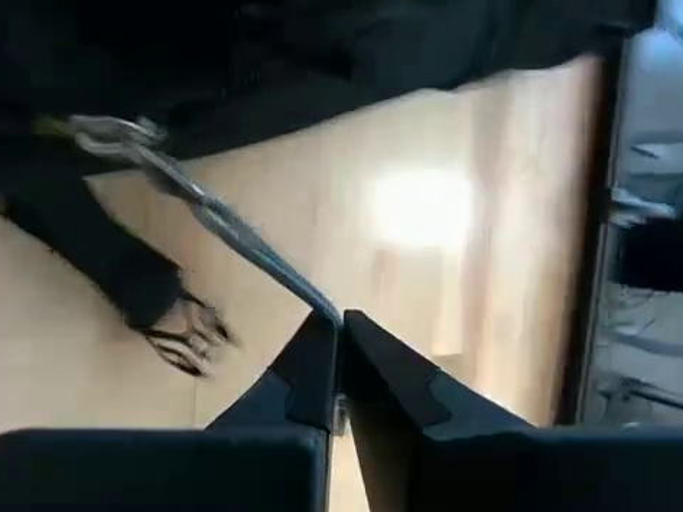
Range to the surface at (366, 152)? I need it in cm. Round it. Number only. 23
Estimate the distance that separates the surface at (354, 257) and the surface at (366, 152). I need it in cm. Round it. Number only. 5
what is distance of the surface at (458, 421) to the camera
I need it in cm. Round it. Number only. 6
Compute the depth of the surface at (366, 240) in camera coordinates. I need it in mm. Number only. 239
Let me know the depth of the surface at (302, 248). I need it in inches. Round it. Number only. 8
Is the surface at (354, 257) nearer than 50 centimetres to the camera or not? yes
